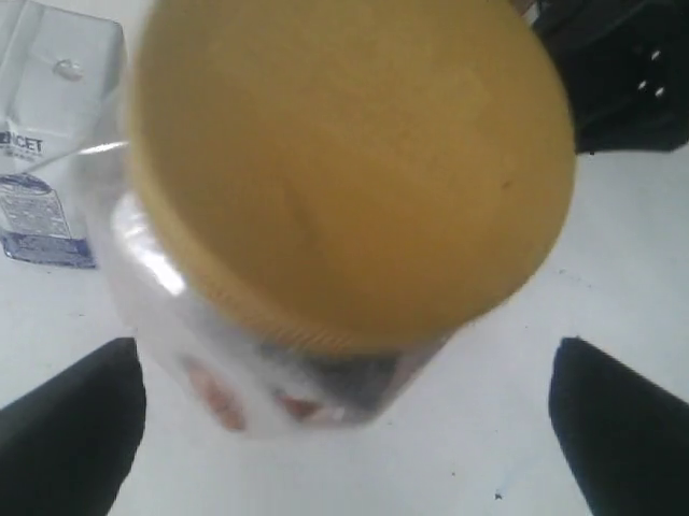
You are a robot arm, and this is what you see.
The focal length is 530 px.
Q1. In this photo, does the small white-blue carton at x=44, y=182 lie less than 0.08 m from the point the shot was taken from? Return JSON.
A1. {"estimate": false}

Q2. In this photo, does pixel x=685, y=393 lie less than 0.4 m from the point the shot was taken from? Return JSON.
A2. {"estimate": true}

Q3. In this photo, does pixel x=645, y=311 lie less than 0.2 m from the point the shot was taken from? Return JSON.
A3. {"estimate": false}

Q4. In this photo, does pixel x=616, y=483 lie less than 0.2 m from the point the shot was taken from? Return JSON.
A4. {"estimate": true}

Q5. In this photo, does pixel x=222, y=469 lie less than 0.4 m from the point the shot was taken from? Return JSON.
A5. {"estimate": true}

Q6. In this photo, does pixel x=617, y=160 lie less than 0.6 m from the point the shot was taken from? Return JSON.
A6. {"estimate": true}

